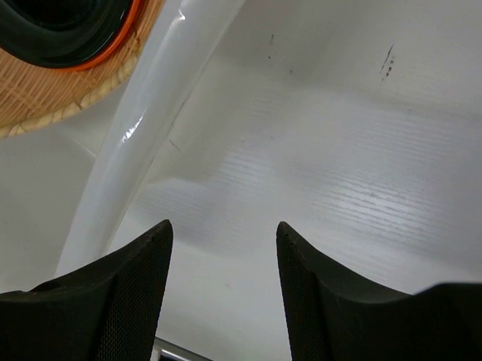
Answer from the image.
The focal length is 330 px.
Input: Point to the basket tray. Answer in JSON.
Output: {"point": [13, 89]}
